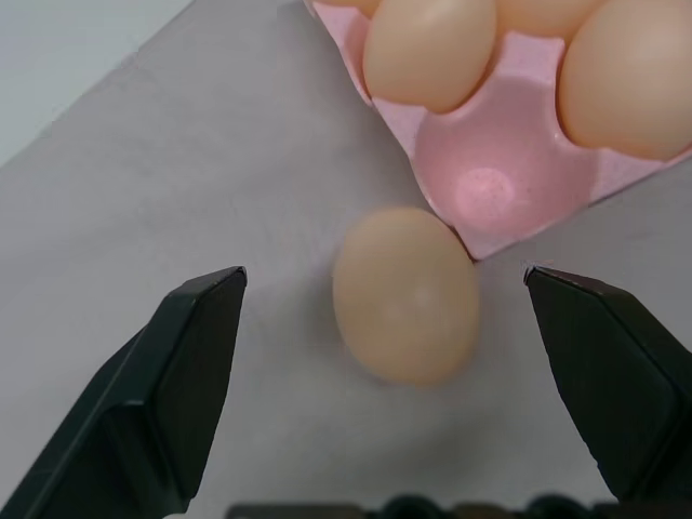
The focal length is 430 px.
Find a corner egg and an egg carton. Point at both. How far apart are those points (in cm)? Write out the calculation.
Corner egg: at (428, 48), depth ≈ 11.5 cm
Egg carton: at (498, 170), depth ≈ 12.7 cm
Difference in the image plane ≈ 3.9 cm
Depth difference = 12.7 − 11.5 = 1.2 cm
Total distance = √(difference in the image plane² + depth difference²) = √(3.9² + 1.2²) = 4.1 cm
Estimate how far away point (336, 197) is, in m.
0.14
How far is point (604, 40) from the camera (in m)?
0.11
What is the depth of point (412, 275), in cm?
9.7
